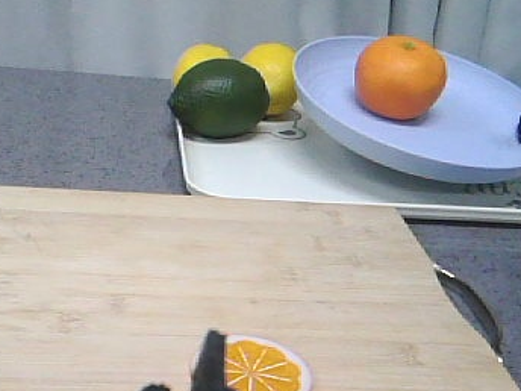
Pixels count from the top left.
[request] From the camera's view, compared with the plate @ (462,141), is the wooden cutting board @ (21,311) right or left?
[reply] left
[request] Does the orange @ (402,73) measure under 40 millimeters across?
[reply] no
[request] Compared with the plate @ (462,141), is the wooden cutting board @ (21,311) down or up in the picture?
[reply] down
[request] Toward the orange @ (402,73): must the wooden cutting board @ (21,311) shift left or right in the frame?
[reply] right
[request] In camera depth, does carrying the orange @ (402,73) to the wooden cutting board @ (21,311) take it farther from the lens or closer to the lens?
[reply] closer
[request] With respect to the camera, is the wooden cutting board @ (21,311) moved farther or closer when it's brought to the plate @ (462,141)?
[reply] farther
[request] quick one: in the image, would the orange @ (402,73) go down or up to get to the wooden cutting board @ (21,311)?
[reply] down
